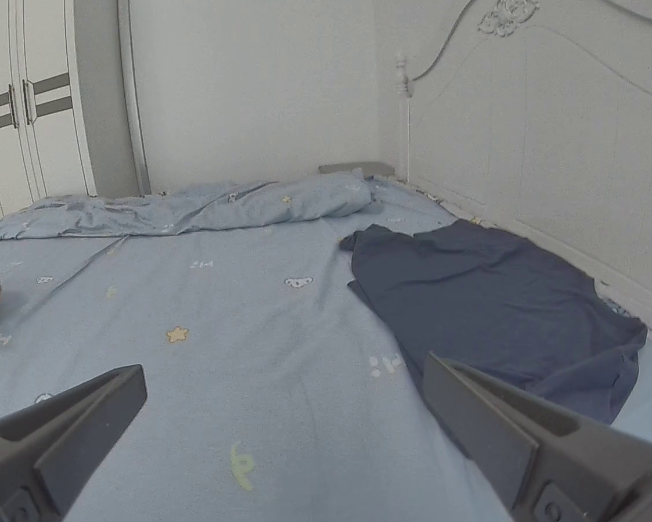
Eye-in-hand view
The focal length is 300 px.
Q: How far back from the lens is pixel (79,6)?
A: 834 mm
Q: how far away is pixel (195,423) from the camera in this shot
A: 285 mm
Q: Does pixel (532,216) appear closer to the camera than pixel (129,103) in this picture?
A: Yes
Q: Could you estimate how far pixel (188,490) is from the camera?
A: 218 mm
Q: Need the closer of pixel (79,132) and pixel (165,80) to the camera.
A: Pixel (79,132)
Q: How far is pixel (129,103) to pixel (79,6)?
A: 675 mm
